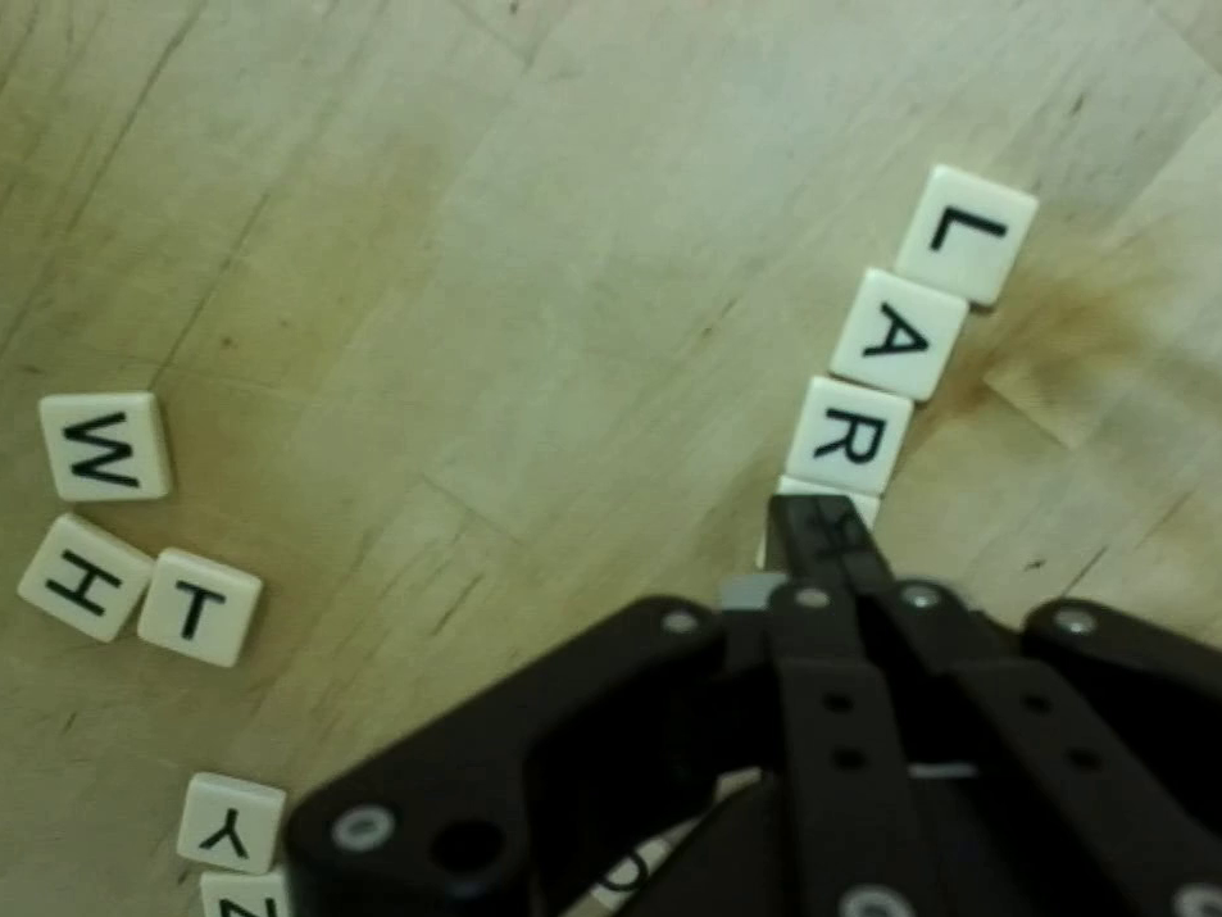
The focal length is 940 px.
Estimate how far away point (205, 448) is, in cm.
16.8
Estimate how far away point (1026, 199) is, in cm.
15.6
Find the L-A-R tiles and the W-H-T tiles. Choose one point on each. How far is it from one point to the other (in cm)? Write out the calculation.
L-A-R tiles: pixel (898, 335), depth: about 16.1 cm
W-H-T tiles: pixel (104, 449), depth: about 16.4 cm
Gap across the image: about 13.9 cm
Depth gap = 16.4 - 16.1 = 0.3 cm
Straight-line distance = sqrt(gap across the image^2 + depth gap^2) = sqrt(13.9^2 + 0.3^2) = 13.9 cm
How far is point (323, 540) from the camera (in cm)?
17.4
